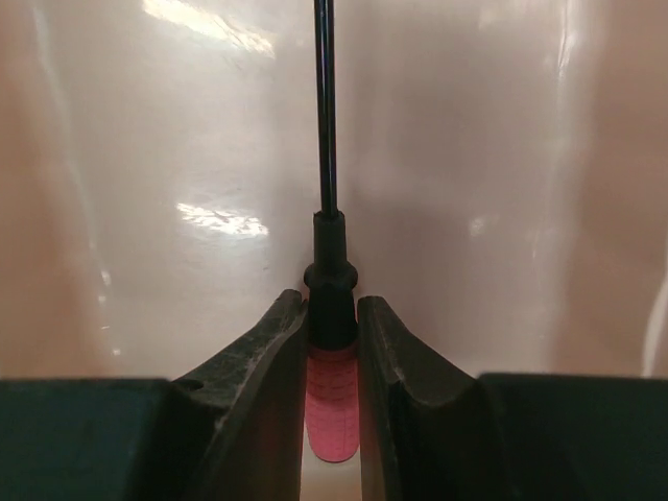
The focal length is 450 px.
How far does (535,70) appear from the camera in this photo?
0.127 metres

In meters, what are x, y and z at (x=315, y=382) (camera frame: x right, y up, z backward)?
(-0.005, -0.039, -0.134)

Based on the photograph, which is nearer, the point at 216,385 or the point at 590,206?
the point at 216,385

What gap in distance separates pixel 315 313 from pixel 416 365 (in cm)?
4.7

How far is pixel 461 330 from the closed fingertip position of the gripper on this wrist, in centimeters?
4.8

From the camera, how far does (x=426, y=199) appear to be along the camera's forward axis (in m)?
0.141

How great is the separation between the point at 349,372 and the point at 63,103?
113 millimetres

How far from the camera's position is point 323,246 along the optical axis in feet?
0.402

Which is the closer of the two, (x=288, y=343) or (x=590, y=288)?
(x=288, y=343)

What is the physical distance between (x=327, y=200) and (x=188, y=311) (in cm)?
6.9

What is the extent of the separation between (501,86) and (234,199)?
0.285ft

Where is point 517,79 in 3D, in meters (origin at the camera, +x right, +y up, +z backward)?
(0.053, 0.049, -0.128)

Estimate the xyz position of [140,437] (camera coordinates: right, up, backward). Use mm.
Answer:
(-14, -13, -32)

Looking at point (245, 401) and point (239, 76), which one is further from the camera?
point (239, 76)

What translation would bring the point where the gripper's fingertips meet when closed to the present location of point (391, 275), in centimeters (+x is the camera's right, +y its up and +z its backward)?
(1.9, 0.9, -0.3)

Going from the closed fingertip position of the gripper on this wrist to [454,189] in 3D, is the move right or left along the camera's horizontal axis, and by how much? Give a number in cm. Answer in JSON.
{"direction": "right", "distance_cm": 3.7}

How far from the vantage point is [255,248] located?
0.148 m

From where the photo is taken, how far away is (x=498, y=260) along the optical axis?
148mm

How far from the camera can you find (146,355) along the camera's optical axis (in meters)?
0.161

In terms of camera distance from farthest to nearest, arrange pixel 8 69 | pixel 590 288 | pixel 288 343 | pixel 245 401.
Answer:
pixel 590 288, pixel 8 69, pixel 288 343, pixel 245 401

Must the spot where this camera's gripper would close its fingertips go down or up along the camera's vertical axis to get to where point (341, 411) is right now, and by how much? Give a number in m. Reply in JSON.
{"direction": "down", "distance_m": 0.031}

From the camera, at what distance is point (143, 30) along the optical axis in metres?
0.124

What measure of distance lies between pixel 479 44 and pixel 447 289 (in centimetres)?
7.7

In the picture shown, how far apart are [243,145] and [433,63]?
0.060 metres

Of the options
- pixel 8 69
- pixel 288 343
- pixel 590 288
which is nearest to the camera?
pixel 288 343

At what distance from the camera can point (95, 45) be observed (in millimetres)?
124

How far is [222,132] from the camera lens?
13.4cm
